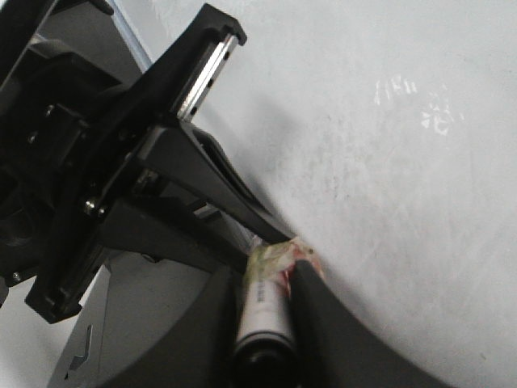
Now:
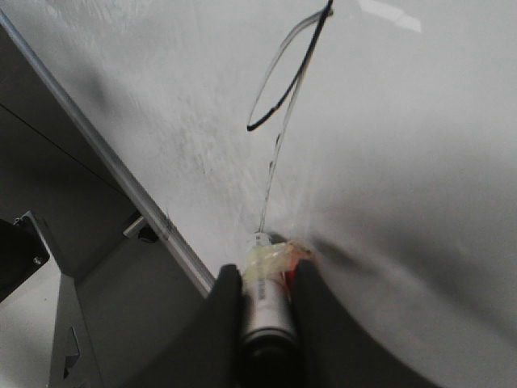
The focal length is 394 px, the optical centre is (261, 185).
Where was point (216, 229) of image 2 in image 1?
[330, 259]
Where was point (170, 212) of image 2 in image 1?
hidden
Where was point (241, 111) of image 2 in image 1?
[418, 143]
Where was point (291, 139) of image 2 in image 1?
[486, 183]
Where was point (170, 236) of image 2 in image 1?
hidden
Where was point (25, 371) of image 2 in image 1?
[30, 359]
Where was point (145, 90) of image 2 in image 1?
[281, 102]
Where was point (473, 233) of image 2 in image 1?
out of view
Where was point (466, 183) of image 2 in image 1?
out of view
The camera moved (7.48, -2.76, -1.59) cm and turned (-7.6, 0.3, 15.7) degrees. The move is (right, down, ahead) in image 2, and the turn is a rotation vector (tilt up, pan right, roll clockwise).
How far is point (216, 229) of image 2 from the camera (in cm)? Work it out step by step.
Same point in image 1: (330, 259)
Lens distortion: small
Without the rotation = (330, 259) rotated by (7.6, -0.3, -15.7) degrees = (337, 186)
Parallax in x = 337 - 216 = 121 px
Pixels from centre = 337 - 261 = 76 px
Depth = (focal length * move right - pixels from centre * move ahead) / parallax = (394 * 7.48 - 76 * (-1.59)) / 121 = (2947.12 - (-120.84)) / 121 = 3067.96 / 121 = 25.4 cm
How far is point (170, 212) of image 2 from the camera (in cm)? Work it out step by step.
Same point in image 1: hidden, so can't triangulate
Depth ≈ 30.0 cm
